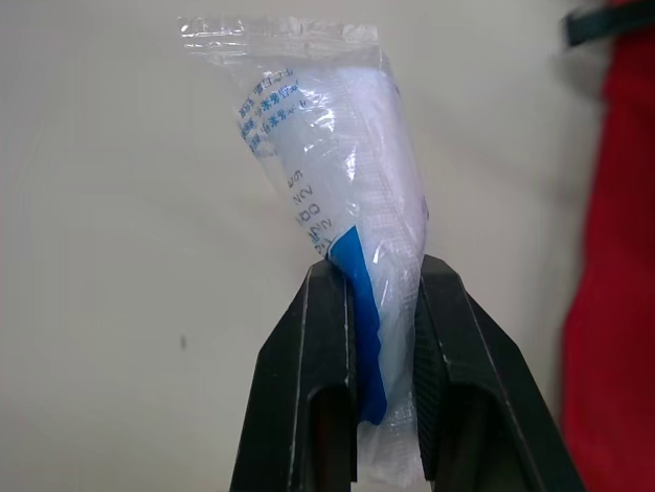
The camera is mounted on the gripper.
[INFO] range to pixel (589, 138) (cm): 15.3
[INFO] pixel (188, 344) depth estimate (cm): 11.5
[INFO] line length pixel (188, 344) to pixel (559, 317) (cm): 11.6
